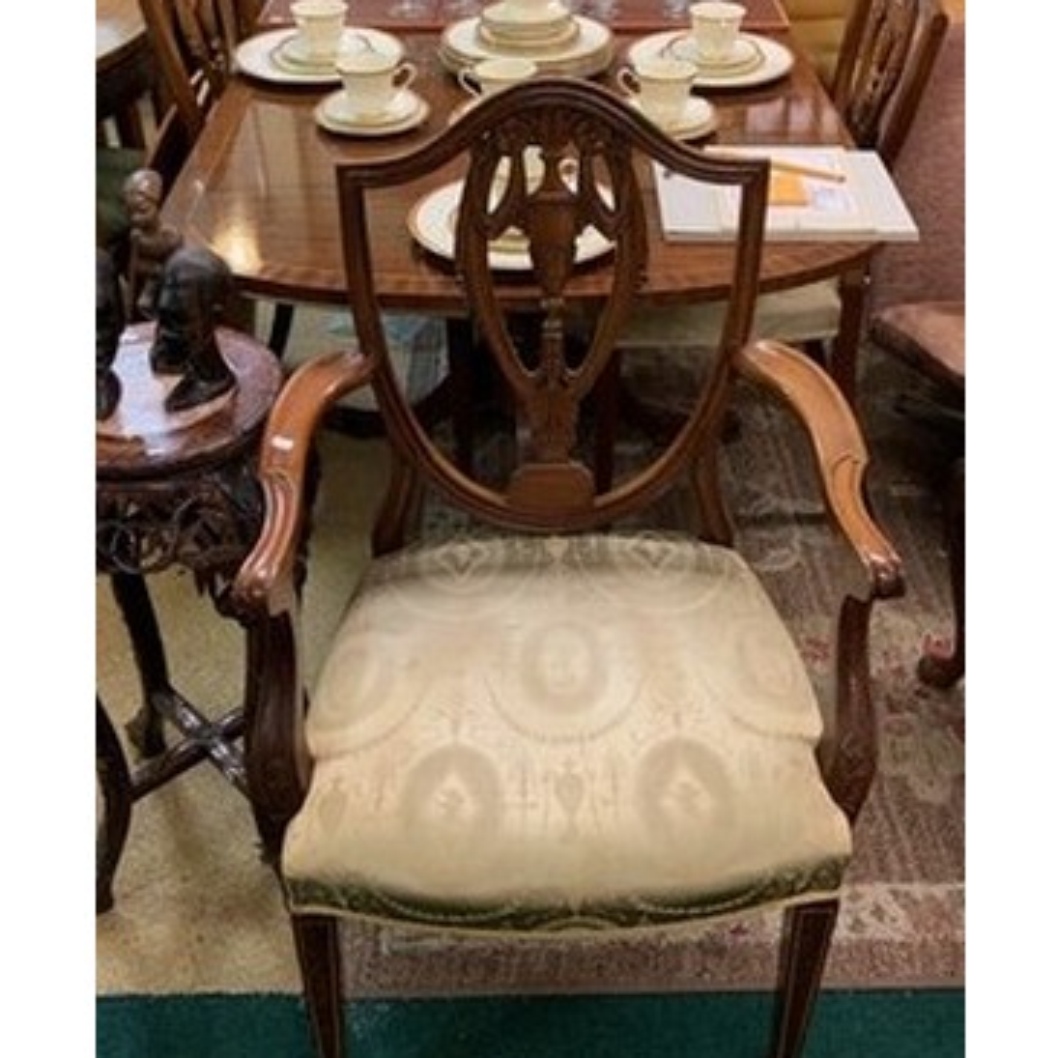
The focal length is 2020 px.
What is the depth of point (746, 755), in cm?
211.6
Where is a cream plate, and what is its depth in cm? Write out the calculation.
Location: (500, 256)
Opposite edges: (410, 218), (604, 256)
Apparent span = sqrt((604 - 410)**2 + (256 - 218)**2) = 198 px
Physical span ~ 24.1 cm
Distance from the camera = focal length * physical span / apparent span = 2020 * 24.1 / 198 = 245.9 cm
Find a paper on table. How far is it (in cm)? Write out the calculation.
Location: (792, 221)
Opposite edges: (659, 201), (902, 201)
Apparent span = 902 - 659 = 243 px
Physical span ~ 30.5 cm
Distance from the camera = focal length * physical span / apparent span = 2020 * 30.5 / 243 = 253.5 cm
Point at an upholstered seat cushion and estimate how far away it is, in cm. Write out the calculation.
Location: (563, 743)
Opposite edges: (308, 743), (818, 731)
Apparent span = sqrt((818 - 308)**2 + (743 - 731)**2) = 510 px
Physical span ~ 53.7 cm
Distance from the camera = focal length * physical span / apparent span = 2020 * 53.7 / 510 = 212.7 cm
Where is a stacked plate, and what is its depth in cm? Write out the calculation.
Location: (543, 53)
Opposite edges: (442, 42), (613, 47)
Apparent span = sqrt((613 - 442)**2 + (47 - 42)**2) = 171 px
Physical span ~ 24.9 cm
Distance from the camera = focal length * physical span / apparent span = 2020 * 24.9 / 171 = 294.1 cm
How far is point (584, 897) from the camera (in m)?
2.066
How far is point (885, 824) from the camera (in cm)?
266.4
